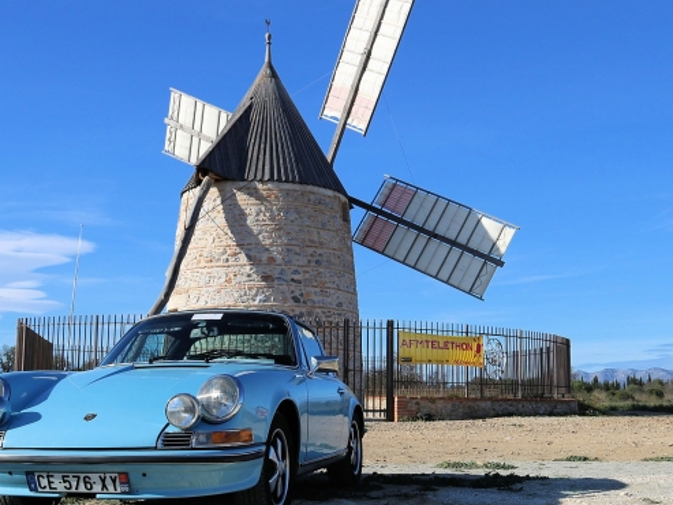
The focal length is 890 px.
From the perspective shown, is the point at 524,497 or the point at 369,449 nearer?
the point at 524,497

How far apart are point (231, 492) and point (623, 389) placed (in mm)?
39109

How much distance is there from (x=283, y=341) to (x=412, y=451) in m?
6.71

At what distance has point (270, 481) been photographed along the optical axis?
538cm

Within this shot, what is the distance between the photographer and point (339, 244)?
879 inches

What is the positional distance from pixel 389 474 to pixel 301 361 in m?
3.03

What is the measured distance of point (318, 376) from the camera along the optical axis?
22.4 feet

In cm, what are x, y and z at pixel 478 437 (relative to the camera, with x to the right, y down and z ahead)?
(248, 323, 1554)

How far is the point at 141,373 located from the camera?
5.80m

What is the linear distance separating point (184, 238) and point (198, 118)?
680 cm

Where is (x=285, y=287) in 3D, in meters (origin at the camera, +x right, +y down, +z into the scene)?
(-1.19, 0.82, 20.90)

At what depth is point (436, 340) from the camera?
851 inches

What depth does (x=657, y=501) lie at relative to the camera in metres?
6.68

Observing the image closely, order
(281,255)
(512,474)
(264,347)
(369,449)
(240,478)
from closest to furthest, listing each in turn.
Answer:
(240,478)
(264,347)
(512,474)
(369,449)
(281,255)

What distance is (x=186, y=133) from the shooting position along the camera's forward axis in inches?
1069

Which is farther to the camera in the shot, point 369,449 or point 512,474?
point 369,449

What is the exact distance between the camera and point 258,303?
2078cm

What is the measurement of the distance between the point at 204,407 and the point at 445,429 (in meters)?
12.9

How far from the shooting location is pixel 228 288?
68.6 feet

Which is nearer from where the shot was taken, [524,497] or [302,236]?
[524,497]

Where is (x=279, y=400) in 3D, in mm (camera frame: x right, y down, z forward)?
(-357, 920, 5517)

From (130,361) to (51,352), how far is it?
53.2 feet

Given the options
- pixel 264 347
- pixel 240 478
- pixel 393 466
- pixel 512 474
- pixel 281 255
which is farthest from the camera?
pixel 281 255
